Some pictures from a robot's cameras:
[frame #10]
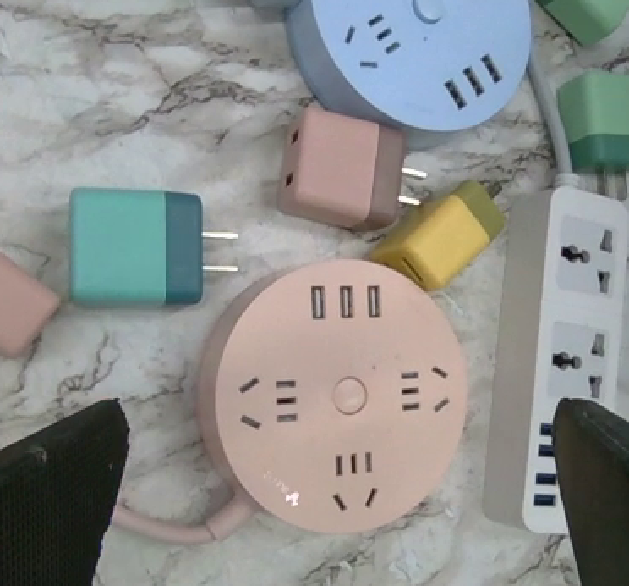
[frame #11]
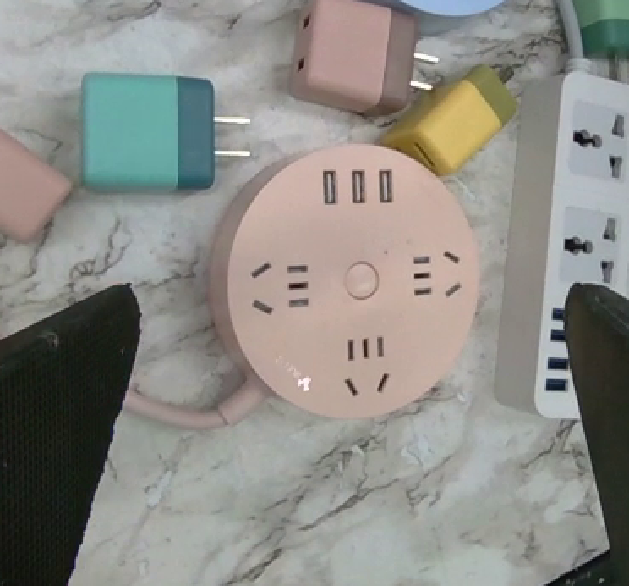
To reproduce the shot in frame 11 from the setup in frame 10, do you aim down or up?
down

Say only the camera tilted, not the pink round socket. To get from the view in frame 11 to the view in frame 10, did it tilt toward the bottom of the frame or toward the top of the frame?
toward the top of the frame

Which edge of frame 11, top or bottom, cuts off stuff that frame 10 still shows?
top

